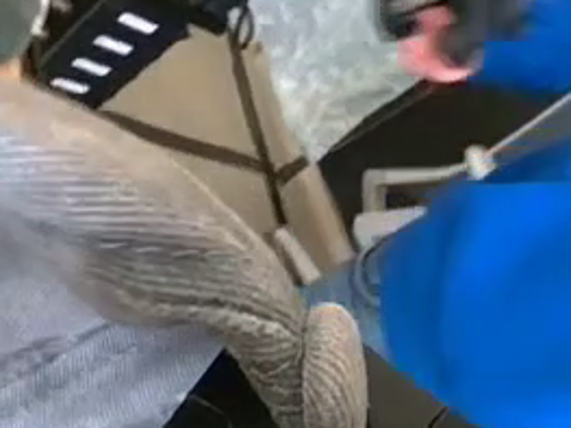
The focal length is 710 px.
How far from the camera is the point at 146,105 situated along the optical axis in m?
2.08

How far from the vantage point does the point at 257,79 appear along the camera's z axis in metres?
2.67

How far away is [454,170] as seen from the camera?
5.663 feet

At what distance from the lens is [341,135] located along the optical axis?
8.188 feet

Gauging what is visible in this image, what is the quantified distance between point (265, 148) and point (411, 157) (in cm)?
51.8

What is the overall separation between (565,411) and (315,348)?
25.17 inches

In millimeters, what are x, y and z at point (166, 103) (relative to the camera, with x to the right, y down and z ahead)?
(-373, -343, 2170)

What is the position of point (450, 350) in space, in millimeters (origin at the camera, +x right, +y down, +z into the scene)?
(164, 137, 710)

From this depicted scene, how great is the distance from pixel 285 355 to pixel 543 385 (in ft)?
2.09

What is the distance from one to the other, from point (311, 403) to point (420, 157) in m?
2.27

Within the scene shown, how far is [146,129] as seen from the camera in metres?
2.03

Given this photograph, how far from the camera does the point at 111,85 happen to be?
848 mm

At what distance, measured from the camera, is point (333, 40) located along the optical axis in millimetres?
2567

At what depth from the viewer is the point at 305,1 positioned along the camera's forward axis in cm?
263.6

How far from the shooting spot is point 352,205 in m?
2.46

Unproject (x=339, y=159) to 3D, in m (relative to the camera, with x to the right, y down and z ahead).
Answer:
(0.187, -0.191, 2.507)

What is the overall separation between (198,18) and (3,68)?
30.2 cm
